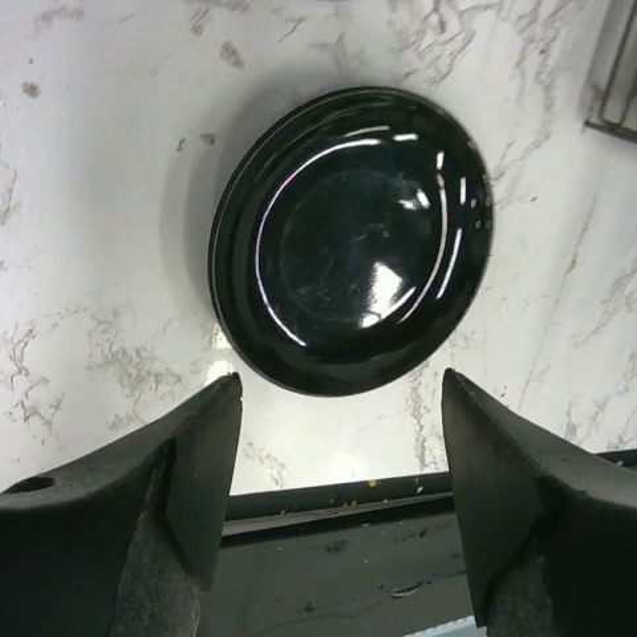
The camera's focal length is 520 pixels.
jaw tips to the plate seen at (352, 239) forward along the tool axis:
4.3in
